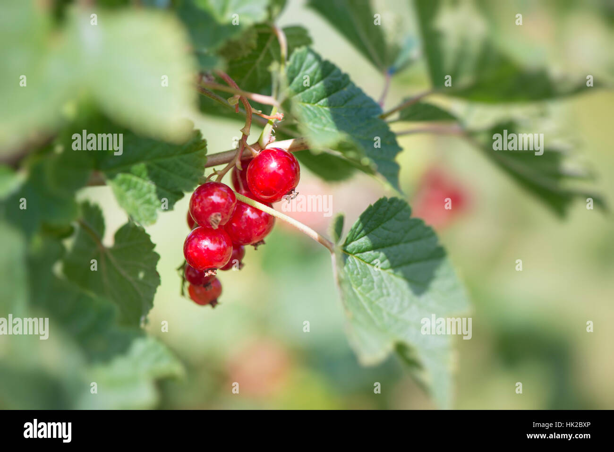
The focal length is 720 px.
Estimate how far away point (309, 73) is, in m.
0.12
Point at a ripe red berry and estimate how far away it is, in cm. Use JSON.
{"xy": [273, 174], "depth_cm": 11.8}
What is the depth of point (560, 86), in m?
0.19
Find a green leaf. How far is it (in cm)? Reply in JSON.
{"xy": [399, 290], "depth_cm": 13.0}
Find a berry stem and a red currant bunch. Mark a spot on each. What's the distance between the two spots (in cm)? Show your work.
Berry stem: at (276, 85), depth ≈ 13.0 cm
Red currant bunch: at (233, 220), depth ≈ 12.4 cm
Difference across the image ≈ 2.5 cm
Depth difference = 13.0 - 12.4 = 0.6 cm
Total distance = √(difference across the image² + depth difference²) = √(2.5² + 0.6²) = 2.6 cm
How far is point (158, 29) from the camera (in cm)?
8.8
